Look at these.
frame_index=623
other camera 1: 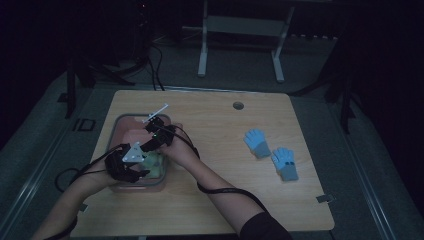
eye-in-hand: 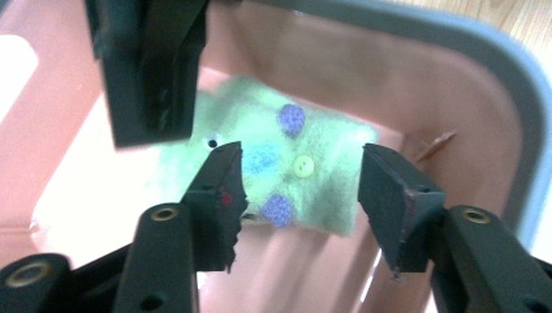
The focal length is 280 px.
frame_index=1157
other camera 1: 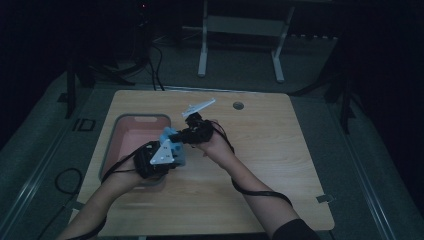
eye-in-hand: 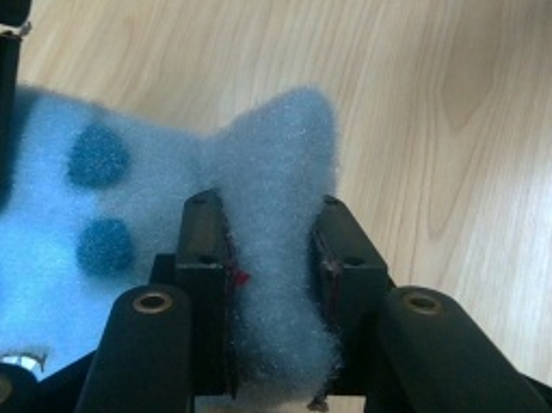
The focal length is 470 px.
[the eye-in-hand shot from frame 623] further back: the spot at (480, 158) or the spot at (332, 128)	The spot at (332, 128)
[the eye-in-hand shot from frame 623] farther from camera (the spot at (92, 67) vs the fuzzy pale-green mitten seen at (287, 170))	The spot at (92, 67)
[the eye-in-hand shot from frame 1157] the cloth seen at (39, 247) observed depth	10 centimeters
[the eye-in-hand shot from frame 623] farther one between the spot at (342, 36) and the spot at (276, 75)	The spot at (276, 75)
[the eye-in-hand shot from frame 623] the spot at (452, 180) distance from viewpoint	13 centimeters
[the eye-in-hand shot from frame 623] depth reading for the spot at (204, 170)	8 centimeters
